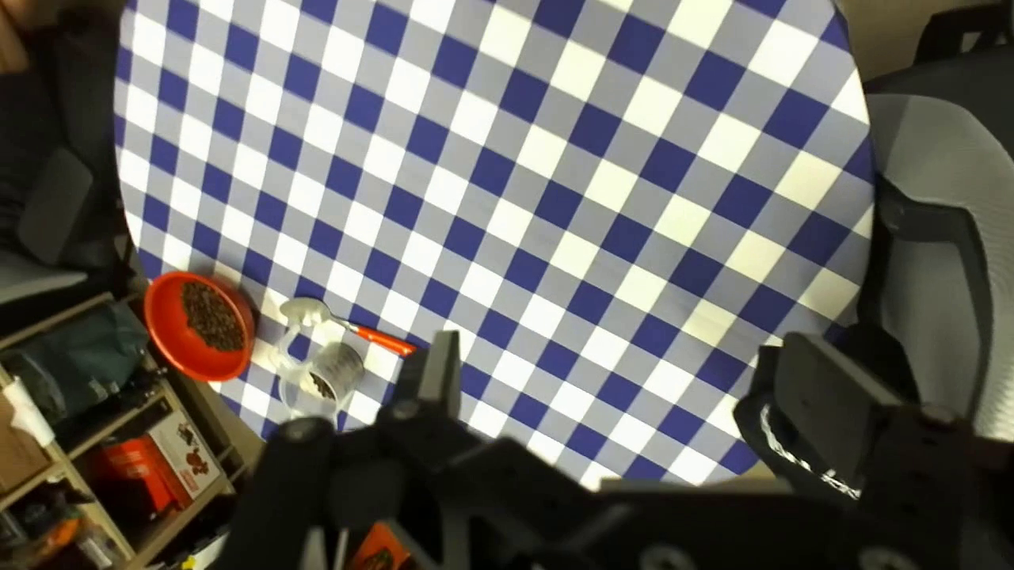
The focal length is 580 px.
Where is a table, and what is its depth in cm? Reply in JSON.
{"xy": [570, 230], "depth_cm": 65.7}
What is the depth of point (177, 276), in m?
0.797
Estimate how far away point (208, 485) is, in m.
2.014
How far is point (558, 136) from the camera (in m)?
0.621
